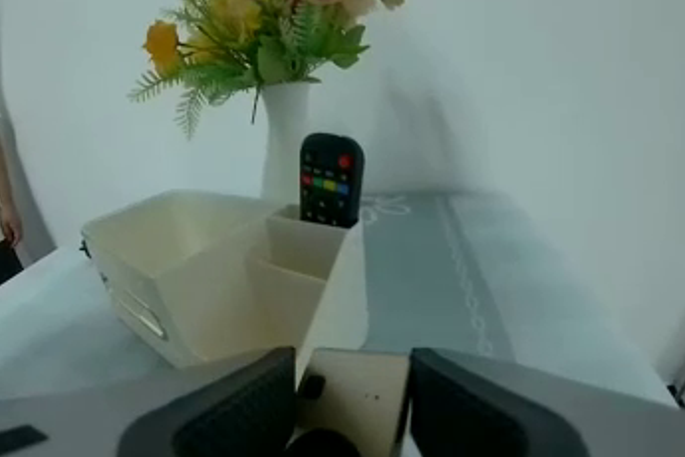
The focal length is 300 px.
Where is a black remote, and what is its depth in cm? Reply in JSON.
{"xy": [332, 177], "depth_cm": 18.5}
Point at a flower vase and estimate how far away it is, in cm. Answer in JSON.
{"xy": [278, 26], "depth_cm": 25.4}
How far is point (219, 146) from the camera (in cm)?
55.2
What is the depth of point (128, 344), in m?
0.22
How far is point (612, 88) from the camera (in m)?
0.41
